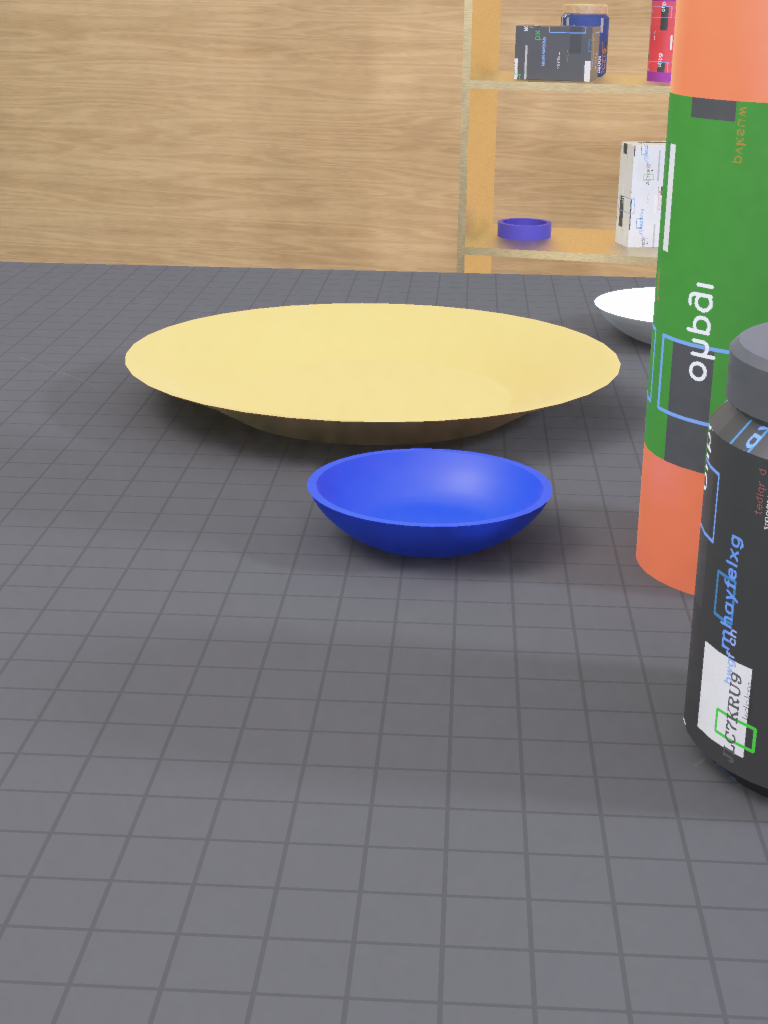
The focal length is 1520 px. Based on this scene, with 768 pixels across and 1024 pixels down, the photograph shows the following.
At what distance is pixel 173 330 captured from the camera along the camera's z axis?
0.720m

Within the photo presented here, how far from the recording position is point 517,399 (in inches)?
26.58

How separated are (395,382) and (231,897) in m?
0.412

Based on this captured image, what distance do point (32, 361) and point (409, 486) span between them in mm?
279

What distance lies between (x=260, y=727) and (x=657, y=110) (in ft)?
9.435

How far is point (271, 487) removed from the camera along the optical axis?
57.2cm

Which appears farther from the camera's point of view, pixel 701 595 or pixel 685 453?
pixel 685 453

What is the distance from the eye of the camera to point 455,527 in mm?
478

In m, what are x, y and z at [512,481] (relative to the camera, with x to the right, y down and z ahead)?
(0.045, -0.011, 0.536)

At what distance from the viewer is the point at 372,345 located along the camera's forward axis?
75.3cm

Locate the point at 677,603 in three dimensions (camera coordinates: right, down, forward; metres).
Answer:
(0.091, 0.028, 0.471)

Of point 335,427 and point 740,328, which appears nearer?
point 740,328

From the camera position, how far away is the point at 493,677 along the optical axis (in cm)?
42.0

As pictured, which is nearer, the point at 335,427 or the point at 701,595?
the point at 701,595

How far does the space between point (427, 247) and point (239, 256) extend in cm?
43.0

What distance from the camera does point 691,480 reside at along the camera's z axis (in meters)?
0.468

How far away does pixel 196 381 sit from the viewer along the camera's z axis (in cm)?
67.8
